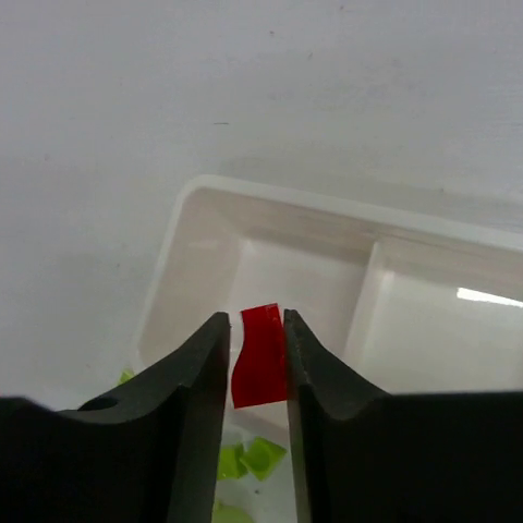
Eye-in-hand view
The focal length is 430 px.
[INFO] the white tray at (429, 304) distance from fingertips (centimeters): 9.9
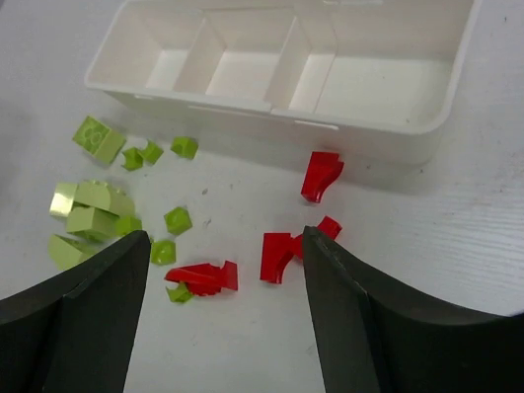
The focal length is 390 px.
[INFO] the white tray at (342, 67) distance from fingertips (centimeters): 20.1
